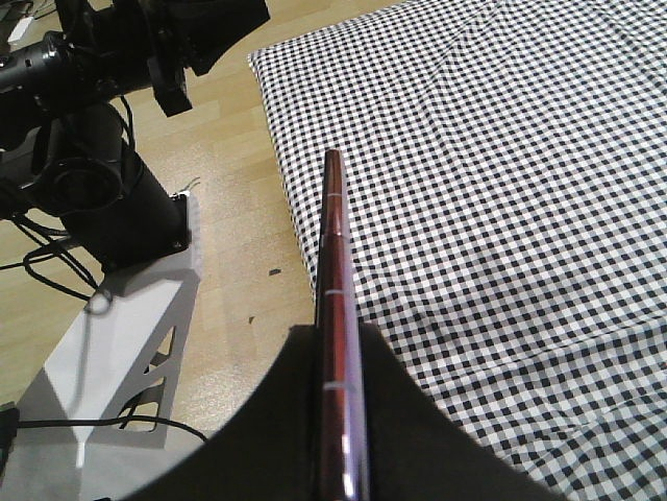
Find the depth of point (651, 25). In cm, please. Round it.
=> 100 centimeters
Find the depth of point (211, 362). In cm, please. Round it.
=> 132 centimeters
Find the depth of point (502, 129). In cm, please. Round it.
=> 91 centimeters
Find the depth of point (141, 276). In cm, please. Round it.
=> 53 centimeters
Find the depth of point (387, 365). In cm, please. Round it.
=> 10 centimeters
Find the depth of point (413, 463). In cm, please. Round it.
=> 7 centimeters
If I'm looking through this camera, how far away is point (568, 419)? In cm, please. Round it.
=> 62 centimeters
